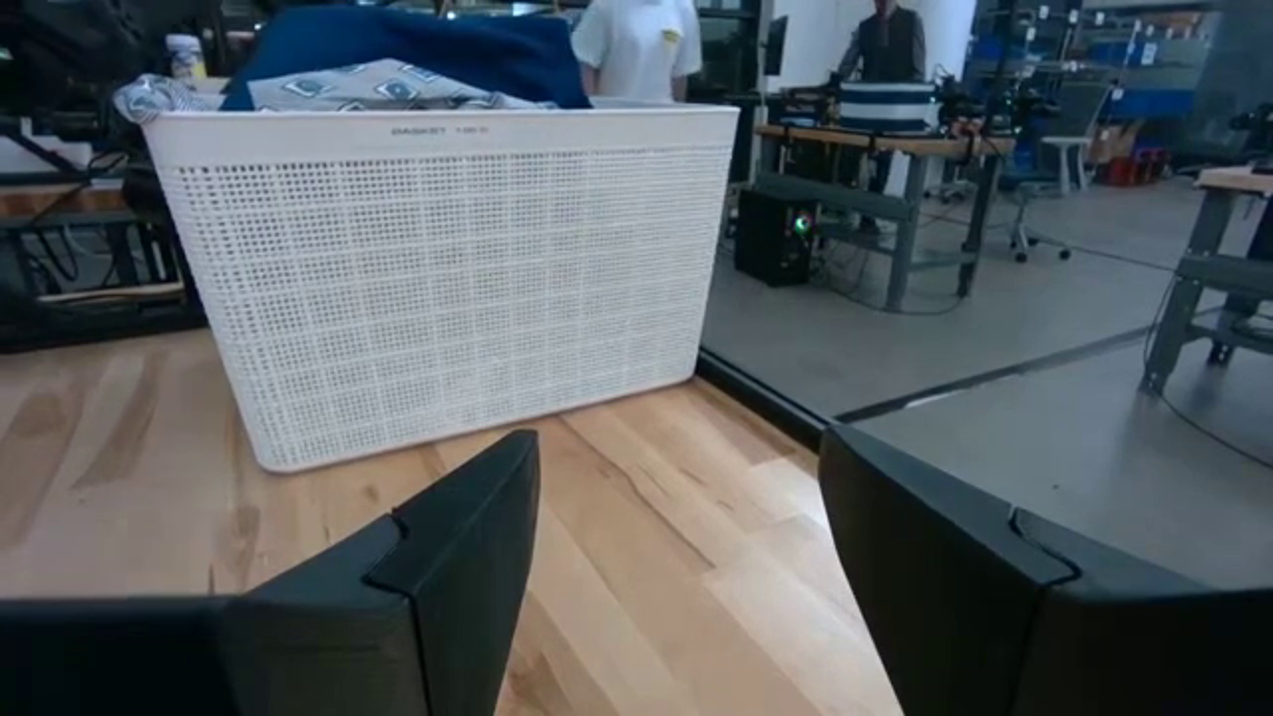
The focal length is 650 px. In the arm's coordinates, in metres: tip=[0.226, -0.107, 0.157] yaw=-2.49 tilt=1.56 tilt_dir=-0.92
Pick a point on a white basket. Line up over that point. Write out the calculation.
White basket: at (440, 259)
Going straight down, the gripper lands: below the image
Gap right in the image ≈ -0.128 m
Gap up in the image ≈ 0.290 m
Image right, in the arm's axes = (cos(yaw), sin(yaw)) = (cos(-2.49), sin(-2.49)) = (-0.795, -0.606)
Image up, in the arm's axes = (-sin(yaw), cos(yaw)) = (0.606, -0.795)
Move = gap right × image right + gap up × image up = -0.128 × (-0.795, -0.606) + 0.290 × (0.606, -0.795) = (0.277, -0.153) m
Target = tip + move = (0.226, -0.107) + (0.277, -0.153) = (0.503, -0.260) m
Distance to move = √(0.277² + (-0.153)²) = 0.316 m
Lined up already (within 0.02 m)? 0.316 ≥ 0.02, so no
